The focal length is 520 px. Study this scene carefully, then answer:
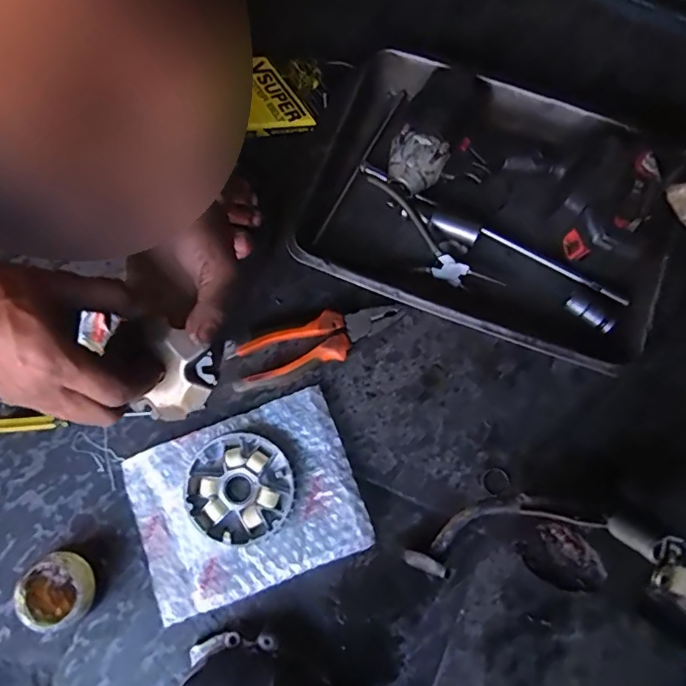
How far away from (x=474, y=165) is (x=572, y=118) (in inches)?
4.45

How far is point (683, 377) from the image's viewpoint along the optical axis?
18.95 inches

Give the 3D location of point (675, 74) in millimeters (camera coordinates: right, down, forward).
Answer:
(347, -280, 539)

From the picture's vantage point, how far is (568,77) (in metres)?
0.596

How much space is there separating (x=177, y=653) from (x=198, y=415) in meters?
0.205

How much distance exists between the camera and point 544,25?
0.592m

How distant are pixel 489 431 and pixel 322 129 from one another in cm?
35.1

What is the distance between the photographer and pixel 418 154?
475 mm

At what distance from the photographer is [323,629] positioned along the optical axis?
44.5 cm

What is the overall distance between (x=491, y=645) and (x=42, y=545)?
16.10 inches

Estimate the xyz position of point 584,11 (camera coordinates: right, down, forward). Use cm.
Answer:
(26.5, -36.3, 56.7)

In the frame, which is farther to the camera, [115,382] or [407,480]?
[407,480]

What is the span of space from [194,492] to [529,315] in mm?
351

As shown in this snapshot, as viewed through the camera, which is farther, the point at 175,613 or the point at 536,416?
the point at 536,416

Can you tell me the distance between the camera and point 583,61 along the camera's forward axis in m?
0.587

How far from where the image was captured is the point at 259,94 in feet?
1.766

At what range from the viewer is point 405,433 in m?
0.487

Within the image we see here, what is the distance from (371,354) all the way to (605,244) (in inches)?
9.06

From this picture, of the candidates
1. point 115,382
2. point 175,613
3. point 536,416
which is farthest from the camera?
point 536,416

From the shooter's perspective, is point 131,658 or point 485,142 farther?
point 485,142

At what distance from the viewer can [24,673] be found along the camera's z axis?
448 millimetres

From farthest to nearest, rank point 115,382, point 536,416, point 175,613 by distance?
point 536,416
point 175,613
point 115,382

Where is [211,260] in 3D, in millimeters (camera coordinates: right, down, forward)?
(-92, -57, 360)
